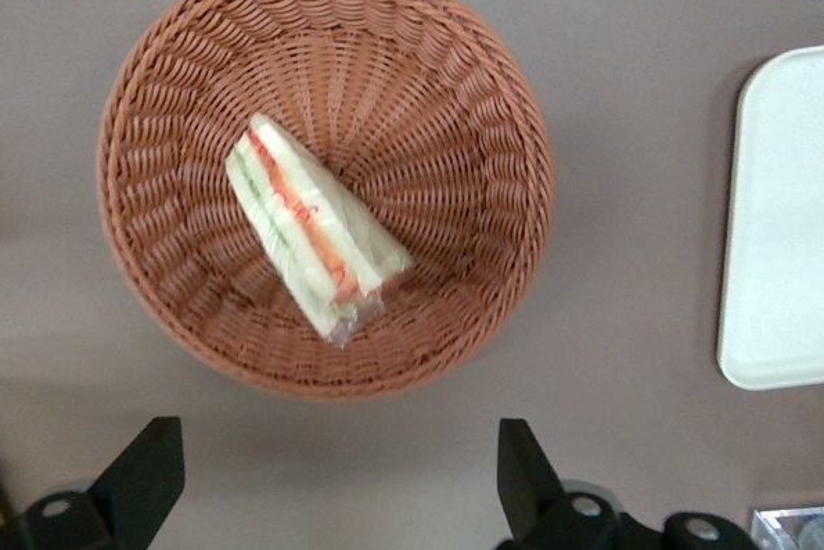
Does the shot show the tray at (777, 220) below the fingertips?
No.
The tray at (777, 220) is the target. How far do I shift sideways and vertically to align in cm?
Needs 30.9 centimetres right and 3.7 centimetres up to point at the tray at (777, 220).
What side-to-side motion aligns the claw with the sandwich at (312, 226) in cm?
Roughly 2.8 centimetres left.
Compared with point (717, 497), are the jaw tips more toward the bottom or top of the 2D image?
The jaw tips are closer to the top edge than point (717, 497).
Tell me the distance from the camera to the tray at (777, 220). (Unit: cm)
The depth is 40.1 centimetres.
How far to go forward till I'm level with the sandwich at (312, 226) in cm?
I'd say 15.3 centimetres.
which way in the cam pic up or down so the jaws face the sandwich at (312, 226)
Move up in the image.
